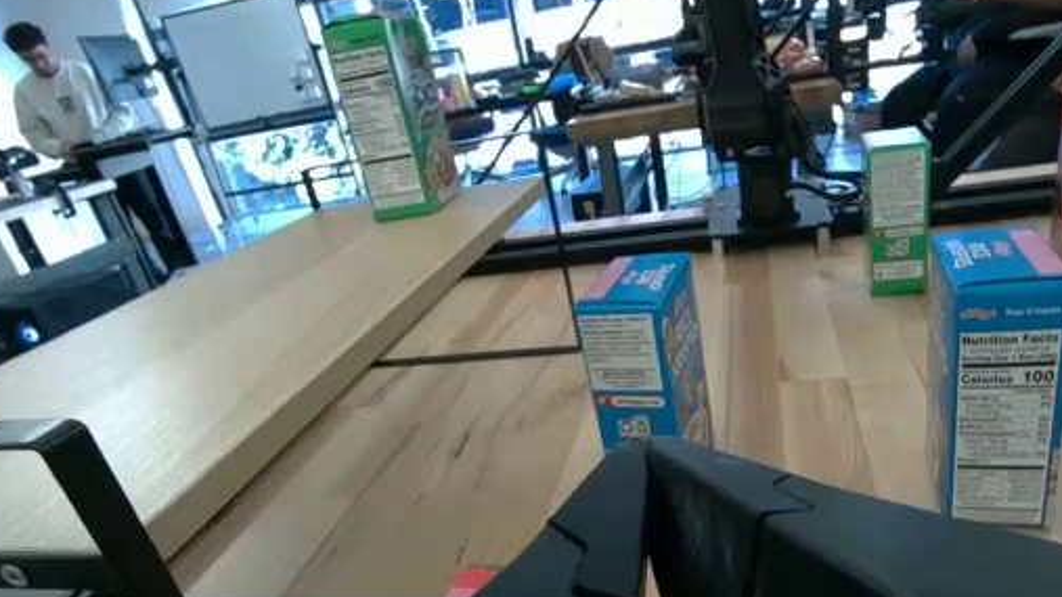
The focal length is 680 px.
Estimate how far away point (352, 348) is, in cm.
25.9
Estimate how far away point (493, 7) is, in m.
3.345
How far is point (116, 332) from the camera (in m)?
0.335
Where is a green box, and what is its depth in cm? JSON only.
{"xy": [373, 42], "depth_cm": 41.0}
